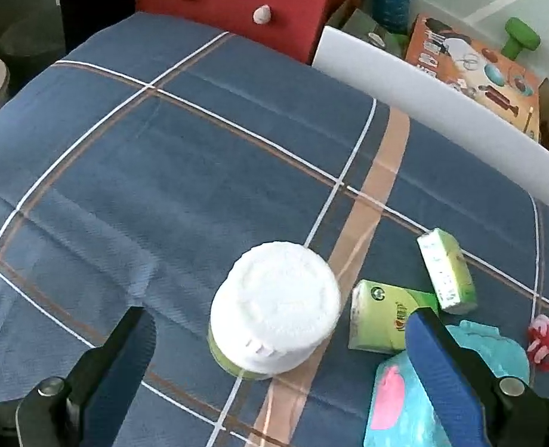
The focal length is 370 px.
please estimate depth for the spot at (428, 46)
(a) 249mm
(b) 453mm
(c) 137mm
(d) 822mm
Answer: b
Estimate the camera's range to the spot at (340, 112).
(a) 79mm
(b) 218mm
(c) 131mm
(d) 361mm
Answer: d
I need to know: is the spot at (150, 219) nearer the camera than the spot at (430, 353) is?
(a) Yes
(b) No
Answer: b
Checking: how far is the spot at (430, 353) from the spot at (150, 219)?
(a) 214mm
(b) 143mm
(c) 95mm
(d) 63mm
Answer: a
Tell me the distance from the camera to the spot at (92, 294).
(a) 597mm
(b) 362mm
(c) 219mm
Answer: c
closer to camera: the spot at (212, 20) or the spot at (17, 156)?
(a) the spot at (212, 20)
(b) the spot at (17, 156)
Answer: b
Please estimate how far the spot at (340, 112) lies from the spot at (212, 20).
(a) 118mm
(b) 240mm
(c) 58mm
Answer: b
